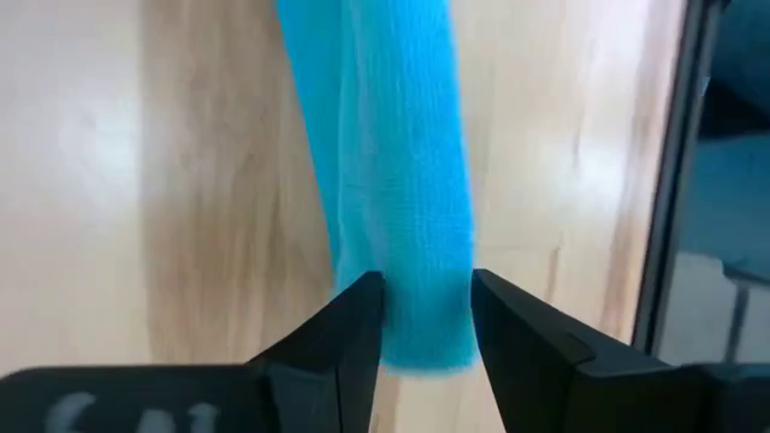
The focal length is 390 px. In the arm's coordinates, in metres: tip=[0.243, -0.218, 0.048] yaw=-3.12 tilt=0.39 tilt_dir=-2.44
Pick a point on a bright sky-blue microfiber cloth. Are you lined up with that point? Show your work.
Bright sky-blue microfiber cloth: pixel (400, 150)
Going straight down, the gripper lands at: (424, 288)
Error right in the image ~ -0.006 m
Error up in the image ~ 0.038 m
Image right, in the arm's axes = (cos(yaw), sin(yaw)) = (cos(-3.12), sin(-3.12)) = (-1.000, -0.022)
Image up, in the arm's axes = (-sin(yaw), cos(yaw)) = (0.022, -1.000)
Move = error right * image right + error up * image up = -0.006 * (-1.000, -0.022) + 0.038 * (0.022, -1.000) = (0.007, -0.038) m
New position = tip + move = (0.243, -0.218) + (0.007, -0.038) = (0.250, -0.256) m
Length of the move = sqrt(0.007**2 + (-0.038)**2) = 0.039 m
Lined up (within 0.02 m)? 0.039 >= 0.02, so no
